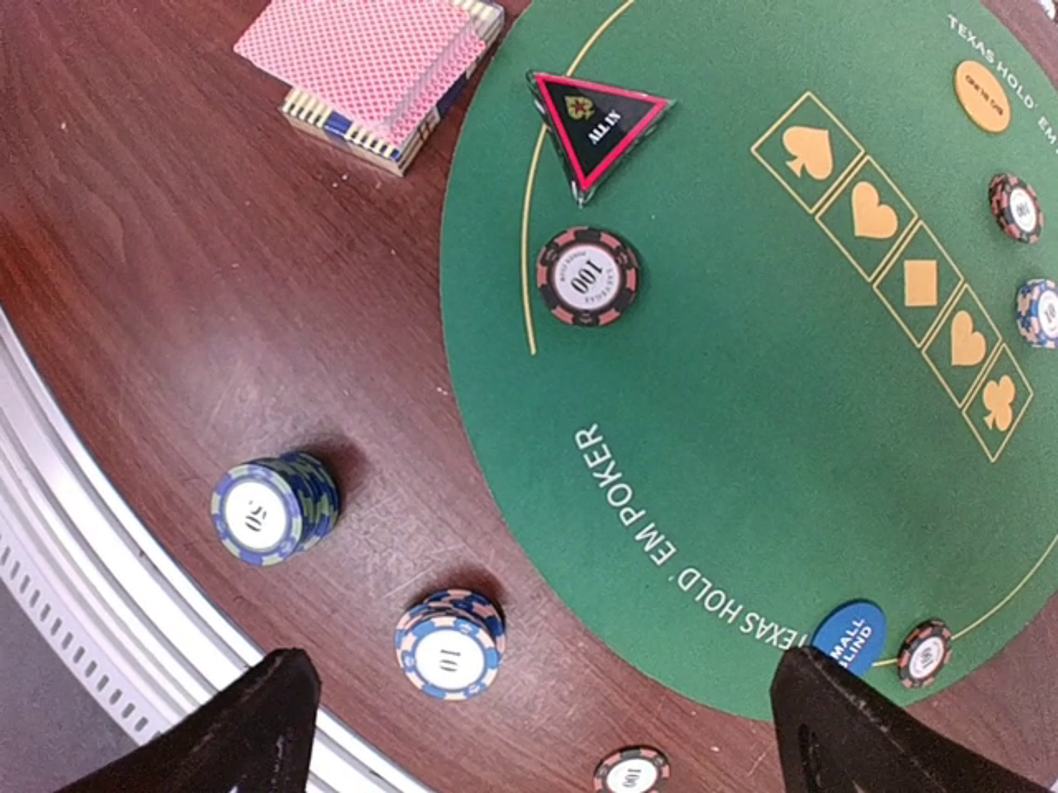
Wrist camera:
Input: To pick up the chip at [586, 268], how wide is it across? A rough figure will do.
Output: 4 centimeters.
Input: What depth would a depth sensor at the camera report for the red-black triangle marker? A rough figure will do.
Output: 22 centimeters.
